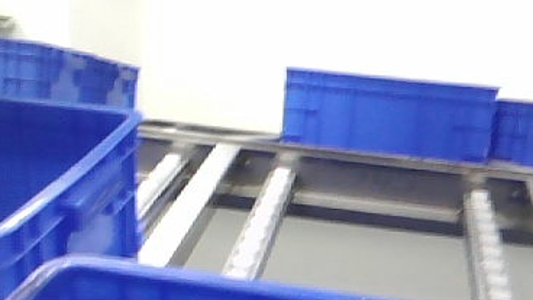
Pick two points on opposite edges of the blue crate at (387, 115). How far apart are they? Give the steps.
True size ≈ 42.5 cm
Opposite edges: (284, 105), (491, 126)
Size in the image = √((491 - 284)² + (126 - 105)²) = 208 px
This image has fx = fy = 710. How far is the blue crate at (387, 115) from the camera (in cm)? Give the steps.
Distance from the camera = focal length · true size / size in the image = 710 · 42.5 / 208 = 145.1 cm
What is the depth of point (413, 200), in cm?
112.6
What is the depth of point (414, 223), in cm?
110.6
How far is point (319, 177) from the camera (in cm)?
113.6
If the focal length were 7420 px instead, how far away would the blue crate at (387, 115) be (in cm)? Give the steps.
Distance from the camera = focal length · true size / size in the image = 7420 · 42.5 / 208 = 1516.1 cm
